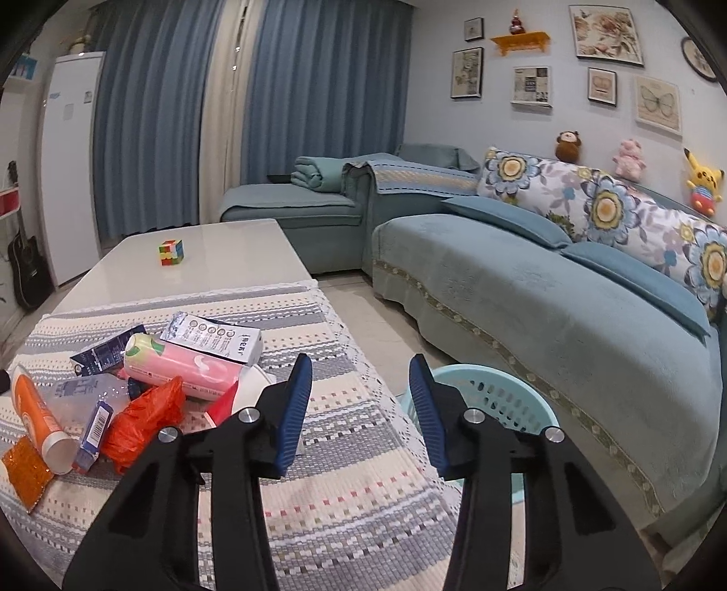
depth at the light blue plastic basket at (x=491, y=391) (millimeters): 463
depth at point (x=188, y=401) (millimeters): 264
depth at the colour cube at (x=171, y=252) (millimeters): 610
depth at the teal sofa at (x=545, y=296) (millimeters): 608
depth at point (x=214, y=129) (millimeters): 1659
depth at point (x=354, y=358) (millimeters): 377
